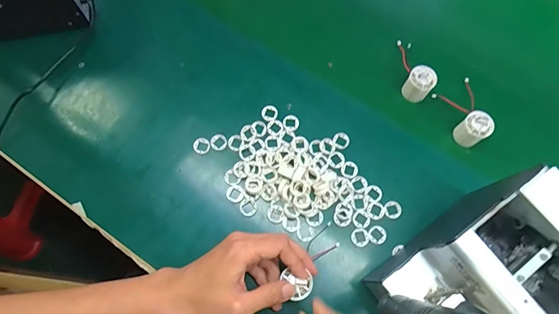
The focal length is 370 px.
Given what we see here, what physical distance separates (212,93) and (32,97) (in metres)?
0.240

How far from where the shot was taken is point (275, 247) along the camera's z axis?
0.378m

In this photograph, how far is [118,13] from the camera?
0.554 meters

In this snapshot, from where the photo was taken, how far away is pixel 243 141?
49.2 cm

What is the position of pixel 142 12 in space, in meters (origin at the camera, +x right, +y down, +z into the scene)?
(-0.209, -0.221, 0.557)

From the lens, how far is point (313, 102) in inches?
20.47

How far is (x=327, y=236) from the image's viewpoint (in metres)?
0.456

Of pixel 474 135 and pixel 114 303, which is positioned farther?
pixel 474 135

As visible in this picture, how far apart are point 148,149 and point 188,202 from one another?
0.093 meters

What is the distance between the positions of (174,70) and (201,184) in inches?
6.89

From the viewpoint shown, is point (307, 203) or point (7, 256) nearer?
point (307, 203)

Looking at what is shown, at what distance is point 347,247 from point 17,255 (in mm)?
998

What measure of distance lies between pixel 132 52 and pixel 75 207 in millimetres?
236

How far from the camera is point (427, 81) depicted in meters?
0.500

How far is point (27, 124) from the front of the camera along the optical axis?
489mm

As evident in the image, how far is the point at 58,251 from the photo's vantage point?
112.3 centimetres

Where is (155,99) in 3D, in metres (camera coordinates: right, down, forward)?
(-0.175, -0.082, 0.517)

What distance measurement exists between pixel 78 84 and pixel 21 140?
10.5 centimetres

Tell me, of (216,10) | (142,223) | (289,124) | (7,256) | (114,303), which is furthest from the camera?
(7,256)

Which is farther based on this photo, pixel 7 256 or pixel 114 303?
pixel 7 256

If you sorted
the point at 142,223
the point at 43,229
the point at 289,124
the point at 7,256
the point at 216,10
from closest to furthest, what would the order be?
the point at 142,223 → the point at 289,124 → the point at 216,10 → the point at 7,256 → the point at 43,229

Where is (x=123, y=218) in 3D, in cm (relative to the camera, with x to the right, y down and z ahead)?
(-19.5, 7.7, 45.5)

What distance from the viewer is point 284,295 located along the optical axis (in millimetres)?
389
